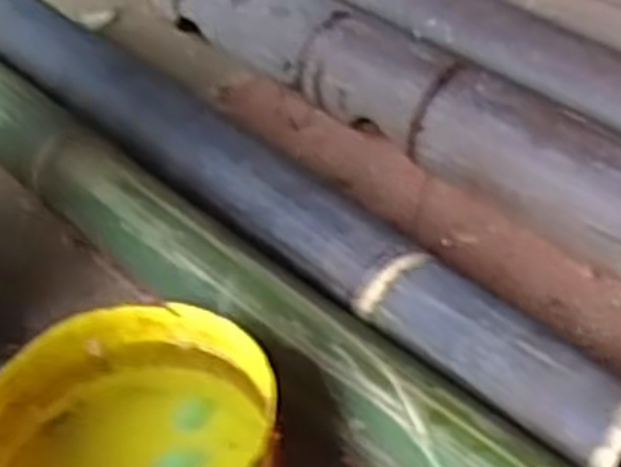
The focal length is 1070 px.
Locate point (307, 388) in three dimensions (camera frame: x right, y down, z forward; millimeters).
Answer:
(-1, 88, 616)

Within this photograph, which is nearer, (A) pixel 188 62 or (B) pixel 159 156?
(B) pixel 159 156

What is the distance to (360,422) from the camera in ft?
1.898

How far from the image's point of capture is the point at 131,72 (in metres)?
0.830

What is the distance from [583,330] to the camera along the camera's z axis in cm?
65.8

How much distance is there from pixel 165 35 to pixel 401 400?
51.2 cm

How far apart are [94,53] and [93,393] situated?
1.045 feet

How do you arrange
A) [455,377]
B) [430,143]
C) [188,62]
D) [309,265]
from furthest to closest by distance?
[188,62]
[430,143]
[309,265]
[455,377]

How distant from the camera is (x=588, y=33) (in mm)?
785

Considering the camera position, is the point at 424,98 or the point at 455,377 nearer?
the point at 455,377

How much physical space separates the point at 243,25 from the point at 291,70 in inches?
2.30

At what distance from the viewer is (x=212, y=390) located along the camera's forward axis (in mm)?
619

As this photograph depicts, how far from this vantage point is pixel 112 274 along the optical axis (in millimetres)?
749

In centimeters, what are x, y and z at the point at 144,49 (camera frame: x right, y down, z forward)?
(-15.0, -16.8, 99.9)

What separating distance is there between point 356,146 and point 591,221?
0.214 m

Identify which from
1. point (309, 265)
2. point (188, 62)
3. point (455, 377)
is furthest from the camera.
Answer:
point (188, 62)

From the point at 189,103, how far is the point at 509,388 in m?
0.351

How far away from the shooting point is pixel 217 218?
2.311ft

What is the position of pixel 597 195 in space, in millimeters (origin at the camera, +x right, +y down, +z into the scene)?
(180, -24, 655)

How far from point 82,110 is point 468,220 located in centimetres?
29.8

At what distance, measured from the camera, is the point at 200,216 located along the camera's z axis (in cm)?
69.4

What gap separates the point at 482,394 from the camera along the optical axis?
58.3 cm

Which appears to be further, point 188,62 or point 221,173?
point 188,62
